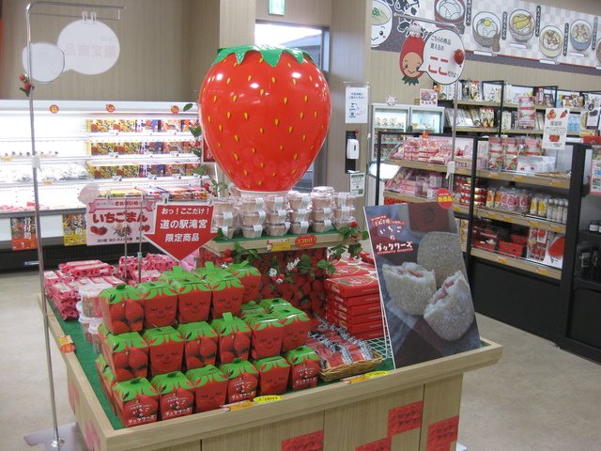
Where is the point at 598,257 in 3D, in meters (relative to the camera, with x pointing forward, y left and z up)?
(4.56, -2.32, -0.25)

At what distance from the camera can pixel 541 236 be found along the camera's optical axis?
16.4 ft

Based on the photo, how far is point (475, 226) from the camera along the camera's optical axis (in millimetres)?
5652

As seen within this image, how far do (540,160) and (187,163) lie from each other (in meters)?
4.35

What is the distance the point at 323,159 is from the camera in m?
9.81

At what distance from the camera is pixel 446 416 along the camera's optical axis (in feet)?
8.39

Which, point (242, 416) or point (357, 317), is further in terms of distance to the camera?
point (357, 317)

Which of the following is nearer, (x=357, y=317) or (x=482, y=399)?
(x=357, y=317)

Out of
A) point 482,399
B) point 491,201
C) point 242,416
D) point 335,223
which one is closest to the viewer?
point 242,416

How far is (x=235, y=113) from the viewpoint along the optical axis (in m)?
2.22

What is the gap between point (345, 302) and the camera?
2557 millimetres

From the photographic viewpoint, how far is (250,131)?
223 cm

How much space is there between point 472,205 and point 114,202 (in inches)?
151

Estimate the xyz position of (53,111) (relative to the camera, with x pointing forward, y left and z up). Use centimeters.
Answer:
(626, 263, 122)

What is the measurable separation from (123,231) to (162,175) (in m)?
4.90

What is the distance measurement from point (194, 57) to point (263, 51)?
615 cm

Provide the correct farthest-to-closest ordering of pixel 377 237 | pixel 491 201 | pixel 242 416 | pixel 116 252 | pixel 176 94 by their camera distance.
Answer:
pixel 176 94 > pixel 116 252 > pixel 491 201 > pixel 377 237 > pixel 242 416

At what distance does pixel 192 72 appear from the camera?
26.8 ft

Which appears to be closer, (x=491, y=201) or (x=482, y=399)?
(x=482, y=399)

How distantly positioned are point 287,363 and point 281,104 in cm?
94

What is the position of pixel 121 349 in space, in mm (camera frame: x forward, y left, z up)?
(1812, 552, -384)

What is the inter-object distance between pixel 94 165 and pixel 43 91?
126 cm

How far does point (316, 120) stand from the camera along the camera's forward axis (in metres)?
2.33
